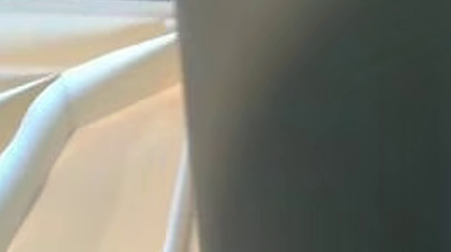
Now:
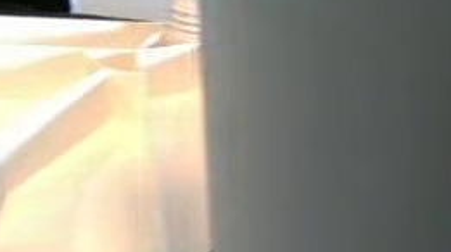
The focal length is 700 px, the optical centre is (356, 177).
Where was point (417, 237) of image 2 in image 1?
out of view
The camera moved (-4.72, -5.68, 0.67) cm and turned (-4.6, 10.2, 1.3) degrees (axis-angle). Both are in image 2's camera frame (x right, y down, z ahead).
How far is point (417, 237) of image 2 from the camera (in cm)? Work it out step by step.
Match in image 1: out of view, so can't triangulate
Depth: about 5.3 cm
